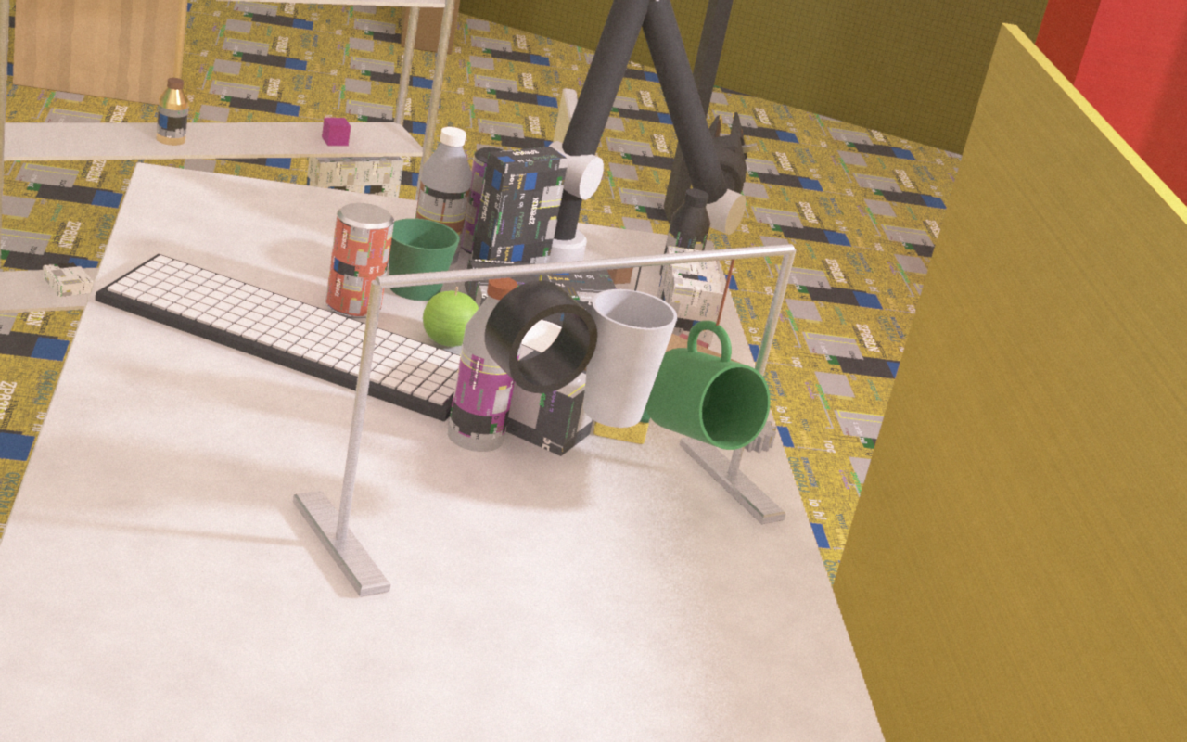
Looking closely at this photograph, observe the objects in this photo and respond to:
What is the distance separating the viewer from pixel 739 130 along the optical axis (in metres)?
2.599

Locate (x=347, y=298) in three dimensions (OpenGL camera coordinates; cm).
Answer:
(-28.7, 8.5, -208.5)

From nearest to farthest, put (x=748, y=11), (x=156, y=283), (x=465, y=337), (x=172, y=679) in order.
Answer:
(x=172, y=679) → (x=465, y=337) → (x=156, y=283) → (x=748, y=11)

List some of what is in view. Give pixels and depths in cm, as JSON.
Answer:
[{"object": "bottle", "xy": [446, 185], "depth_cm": 221.5}, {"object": "cup", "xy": [420, 254], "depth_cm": 212.9}]

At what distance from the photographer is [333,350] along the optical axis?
1988 millimetres

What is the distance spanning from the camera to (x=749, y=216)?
4.520 metres

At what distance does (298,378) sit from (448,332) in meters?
0.191

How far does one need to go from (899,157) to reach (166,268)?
3.381m

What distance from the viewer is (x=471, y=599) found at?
1653mm

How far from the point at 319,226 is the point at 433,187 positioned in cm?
18.1

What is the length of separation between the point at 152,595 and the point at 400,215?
917mm

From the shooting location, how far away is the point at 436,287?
2.171 m

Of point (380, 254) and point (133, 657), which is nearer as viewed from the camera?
point (133, 657)

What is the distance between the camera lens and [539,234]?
7.393 ft

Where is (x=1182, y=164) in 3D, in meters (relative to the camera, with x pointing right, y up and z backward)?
(1.217, 0.426, -3.699)

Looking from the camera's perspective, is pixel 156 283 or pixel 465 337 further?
pixel 156 283

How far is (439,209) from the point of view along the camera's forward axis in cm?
223.0

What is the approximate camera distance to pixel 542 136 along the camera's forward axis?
15.563 ft
